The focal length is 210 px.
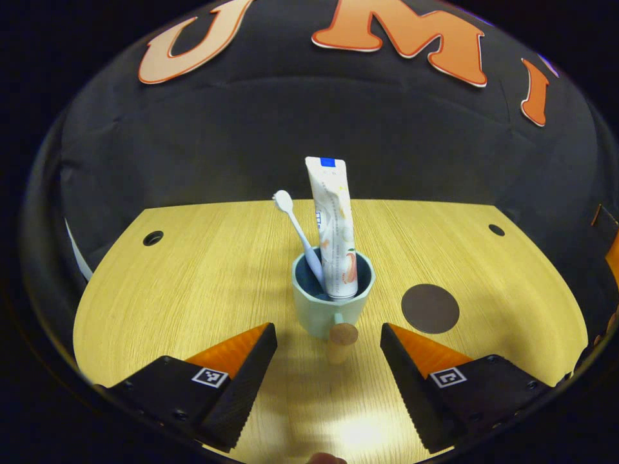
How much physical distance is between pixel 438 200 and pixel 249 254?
0.507m

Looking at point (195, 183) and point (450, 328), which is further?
point (195, 183)

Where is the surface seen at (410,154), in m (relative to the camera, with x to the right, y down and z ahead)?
(0.219, -0.201, 0.391)

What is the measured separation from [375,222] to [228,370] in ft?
1.329

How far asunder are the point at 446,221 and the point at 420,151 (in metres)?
0.205

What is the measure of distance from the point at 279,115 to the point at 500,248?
0.607 m

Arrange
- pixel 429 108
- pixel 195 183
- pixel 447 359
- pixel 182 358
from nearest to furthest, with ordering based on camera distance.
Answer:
pixel 447 359, pixel 182 358, pixel 429 108, pixel 195 183

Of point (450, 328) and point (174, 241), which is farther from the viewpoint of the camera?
point (174, 241)

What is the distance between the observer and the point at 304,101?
313 mm

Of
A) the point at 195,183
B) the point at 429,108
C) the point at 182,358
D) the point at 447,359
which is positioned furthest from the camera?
the point at 195,183

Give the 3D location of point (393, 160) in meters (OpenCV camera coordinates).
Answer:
(0.181, -0.184, 0.406)

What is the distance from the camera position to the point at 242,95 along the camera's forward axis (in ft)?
0.965

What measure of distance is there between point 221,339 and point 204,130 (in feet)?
1.407

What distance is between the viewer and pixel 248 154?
1.302ft

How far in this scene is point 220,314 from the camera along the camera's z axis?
25.0 cm

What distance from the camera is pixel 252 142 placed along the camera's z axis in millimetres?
376

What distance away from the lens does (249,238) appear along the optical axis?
0.385m

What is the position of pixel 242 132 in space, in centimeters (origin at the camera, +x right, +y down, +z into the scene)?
(-13.9, -22.7, 35.7)

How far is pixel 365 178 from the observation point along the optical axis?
44.6 centimetres

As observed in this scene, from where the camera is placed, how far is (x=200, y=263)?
32.8 centimetres

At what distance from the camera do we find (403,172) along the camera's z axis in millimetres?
431

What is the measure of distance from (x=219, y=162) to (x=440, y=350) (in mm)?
495

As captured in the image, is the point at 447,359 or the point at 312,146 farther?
the point at 312,146
